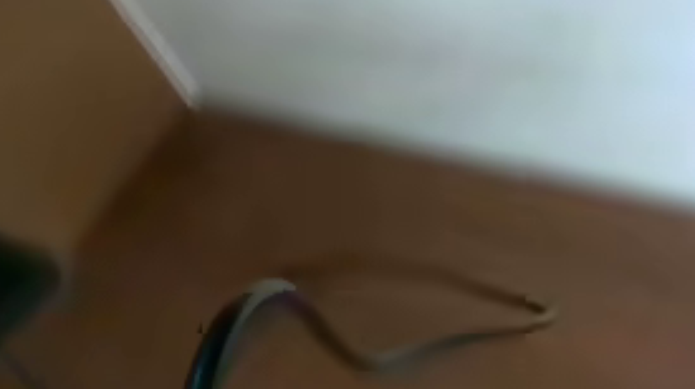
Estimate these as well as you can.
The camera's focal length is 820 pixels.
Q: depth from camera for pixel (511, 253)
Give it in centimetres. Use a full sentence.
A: Seen from the camera, pixel (511, 253) lies at a depth of 68.2 cm.
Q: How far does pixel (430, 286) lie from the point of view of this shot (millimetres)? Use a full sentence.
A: In camera coordinates, pixel (430, 286) has a depth of 689 mm.
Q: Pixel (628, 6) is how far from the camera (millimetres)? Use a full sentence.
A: The z-distance from the camera to pixel (628, 6) is 542 mm.
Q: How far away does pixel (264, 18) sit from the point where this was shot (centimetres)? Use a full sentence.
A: From where the picture was taken, pixel (264, 18) is about 78.3 cm away.
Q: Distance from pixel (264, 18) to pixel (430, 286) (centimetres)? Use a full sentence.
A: From pixel (430, 286) to pixel (264, 18) it is 29.8 cm.
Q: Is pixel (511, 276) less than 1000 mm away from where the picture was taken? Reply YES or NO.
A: YES
